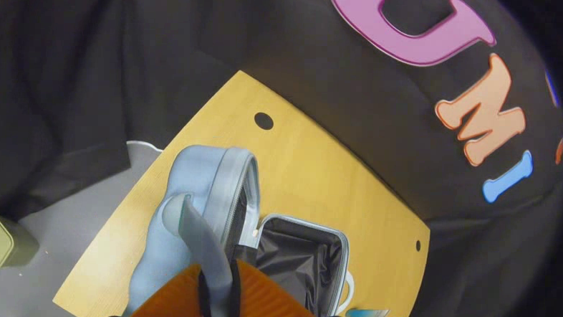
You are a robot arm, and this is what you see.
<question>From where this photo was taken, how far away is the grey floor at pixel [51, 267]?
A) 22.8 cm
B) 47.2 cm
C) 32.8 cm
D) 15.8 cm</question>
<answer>B</answer>
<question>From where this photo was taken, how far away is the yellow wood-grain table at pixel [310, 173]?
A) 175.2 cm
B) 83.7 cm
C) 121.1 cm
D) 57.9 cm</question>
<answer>D</answer>
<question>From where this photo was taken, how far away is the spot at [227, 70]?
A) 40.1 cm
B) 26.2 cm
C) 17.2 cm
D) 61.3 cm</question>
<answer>D</answer>
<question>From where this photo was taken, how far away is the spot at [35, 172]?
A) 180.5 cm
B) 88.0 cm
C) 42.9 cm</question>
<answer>C</answer>
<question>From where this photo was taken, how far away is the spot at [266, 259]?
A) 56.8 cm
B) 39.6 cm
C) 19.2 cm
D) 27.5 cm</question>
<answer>B</answer>
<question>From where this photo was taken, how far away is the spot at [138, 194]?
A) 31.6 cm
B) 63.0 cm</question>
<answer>A</answer>
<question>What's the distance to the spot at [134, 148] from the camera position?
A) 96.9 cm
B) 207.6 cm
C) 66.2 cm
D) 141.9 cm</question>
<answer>A</answer>
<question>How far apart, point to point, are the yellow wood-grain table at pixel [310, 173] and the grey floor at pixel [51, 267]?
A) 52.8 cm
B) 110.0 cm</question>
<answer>B</answer>
